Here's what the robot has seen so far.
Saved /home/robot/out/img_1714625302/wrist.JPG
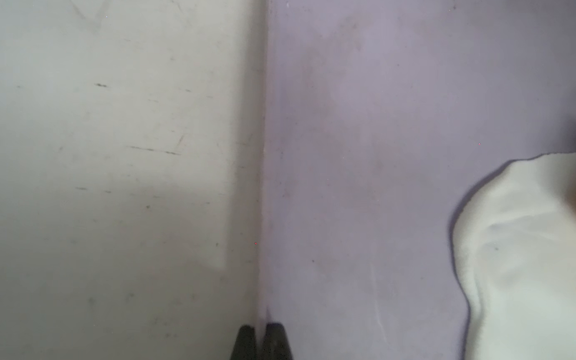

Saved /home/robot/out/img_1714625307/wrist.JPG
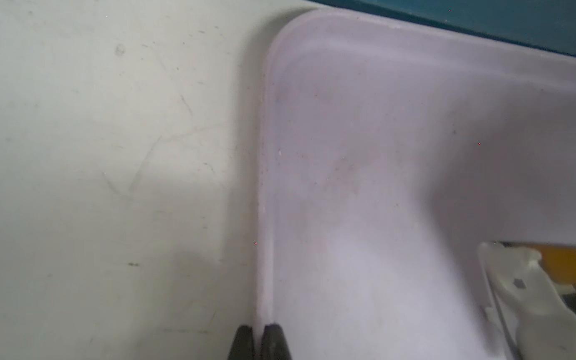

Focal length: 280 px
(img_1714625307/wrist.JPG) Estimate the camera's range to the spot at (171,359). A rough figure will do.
Approximately 90 mm.
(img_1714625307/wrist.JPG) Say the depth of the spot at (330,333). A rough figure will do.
Approximately 105 mm.
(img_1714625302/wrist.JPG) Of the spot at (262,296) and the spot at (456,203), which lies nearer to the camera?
The spot at (262,296).
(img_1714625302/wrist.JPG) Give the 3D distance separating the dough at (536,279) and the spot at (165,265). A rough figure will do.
Approximately 150 mm.
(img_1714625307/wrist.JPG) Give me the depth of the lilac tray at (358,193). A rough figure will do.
Approximately 113 mm.
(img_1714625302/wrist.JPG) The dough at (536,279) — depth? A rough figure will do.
Approximately 131 mm.
